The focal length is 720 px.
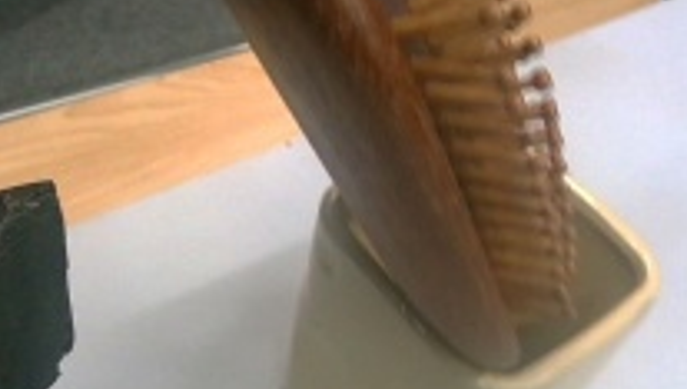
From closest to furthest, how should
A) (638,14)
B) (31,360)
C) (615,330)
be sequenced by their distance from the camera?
(31,360), (615,330), (638,14)

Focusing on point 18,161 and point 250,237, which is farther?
point 18,161

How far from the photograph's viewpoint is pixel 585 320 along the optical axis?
224mm

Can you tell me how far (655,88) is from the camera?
47.1cm

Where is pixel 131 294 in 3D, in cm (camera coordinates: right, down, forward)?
(-8.8, 4.1, 30.1)

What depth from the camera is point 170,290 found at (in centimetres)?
30.5

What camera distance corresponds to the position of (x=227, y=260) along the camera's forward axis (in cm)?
32.0

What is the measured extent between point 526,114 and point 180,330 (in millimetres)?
217

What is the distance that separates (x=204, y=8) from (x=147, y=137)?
3.876 feet

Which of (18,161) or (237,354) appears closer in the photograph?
(237,354)

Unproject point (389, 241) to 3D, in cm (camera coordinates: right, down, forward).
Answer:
(0.9, 0.9, 13.5)

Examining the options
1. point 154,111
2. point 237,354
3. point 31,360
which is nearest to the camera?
point 31,360

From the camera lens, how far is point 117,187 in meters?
0.362

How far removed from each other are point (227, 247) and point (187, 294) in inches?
1.20

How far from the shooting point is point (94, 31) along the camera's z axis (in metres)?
1.402

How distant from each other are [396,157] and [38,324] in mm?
52

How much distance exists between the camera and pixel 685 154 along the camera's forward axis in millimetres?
427

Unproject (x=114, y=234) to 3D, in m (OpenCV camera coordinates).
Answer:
(-0.101, 0.018, 0.321)

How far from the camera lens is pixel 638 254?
0.687 feet

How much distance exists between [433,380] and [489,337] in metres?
0.038

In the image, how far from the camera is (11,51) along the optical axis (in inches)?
52.42

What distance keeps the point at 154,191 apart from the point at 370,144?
0.275 meters

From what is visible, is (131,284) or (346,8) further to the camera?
(131,284)
